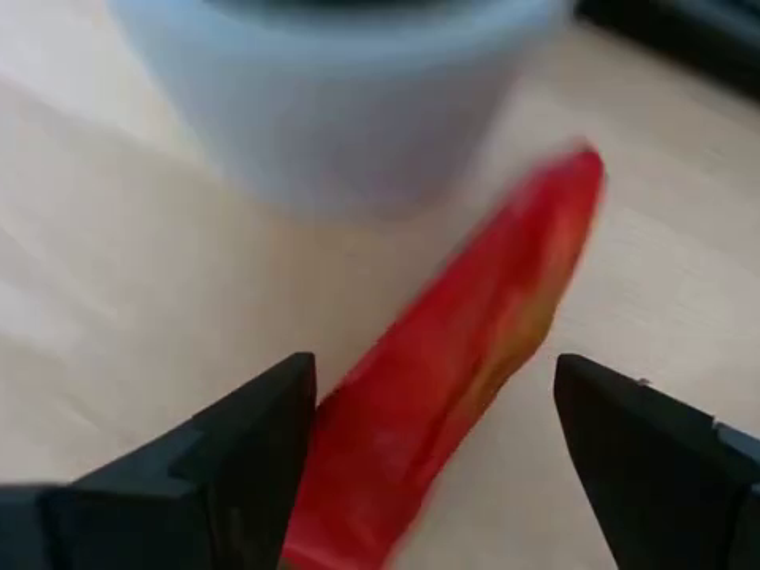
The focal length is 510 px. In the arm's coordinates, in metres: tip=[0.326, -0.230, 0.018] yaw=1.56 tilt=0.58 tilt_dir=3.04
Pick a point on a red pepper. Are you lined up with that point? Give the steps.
Red pepper: at (407, 402)
Going straight down, the gripper lands at: (436, 371)
Error right in the image ≈ -0.008 m
Error up in the image ≈ -0.007 m
Image right, in the arm's axes = (cos(yaw), sin(yaw)) = (cos(1.56), sin(1.56)) = (0.011, 1.000)
Image up, in the arm's axes = (-sin(yaw), cos(yaw)) = (-1.000, 0.011)
Move = error right × image right + error up × image up = -0.008 × (0.011, 1.000) + (-0.007) × (-1.000, 0.011) = (0.007, -0.008) m
Target = tip + move = (0.326, -0.230) + (0.007, -0.008) = (0.333, -0.238) m
Distance to move = √(0.007² + (-0.008)²) = 0.011 m
Lined up (within 0.02 m)? 0.011 < 0.02, so yes
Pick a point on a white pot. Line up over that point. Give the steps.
White pot: at (338, 105)
Going straight down, the gripper lands at: (436, 371)
Error right in the image ≈ -0.024 m
Error up in the image ≈ 0.053 m
Image right, in the arm's axes = (cos(yaw), sin(yaw)) = (cos(1.56), sin(1.56)) = (0.011, 1.000)
Image up, in the arm's axes = (-sin(yaw), cos(yaw)) = (-1.000, 0.011)
Move = error right × image right + error up × image up = -0.024 × (0.011, 1.000) + 0.053 × (-1.000, 0.011) = (-0.053, -0.023) m
Target = tip + move = (0.326, -0.230) + (-0.053, -0.023) = (0.273, -0.253) m
Distance to move = √((-0.053)² + (-0.023)²) = 0.058 m
Lined up to begin with (within 0.02 m)? 0.058 ≥ 0.02, so no
